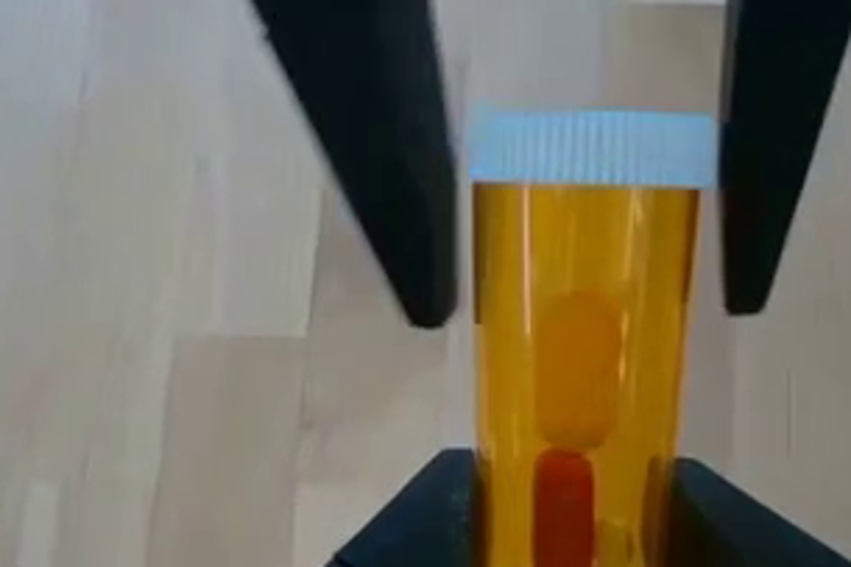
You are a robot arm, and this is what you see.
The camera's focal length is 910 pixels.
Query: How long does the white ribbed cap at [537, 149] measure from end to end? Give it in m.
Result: 0.026 meters
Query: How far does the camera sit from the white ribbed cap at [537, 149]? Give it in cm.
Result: 9.2 centimeters
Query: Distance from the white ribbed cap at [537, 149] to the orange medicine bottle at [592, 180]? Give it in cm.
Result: 0.7 centimeters
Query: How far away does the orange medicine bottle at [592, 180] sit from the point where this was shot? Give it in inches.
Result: 3.6 inches
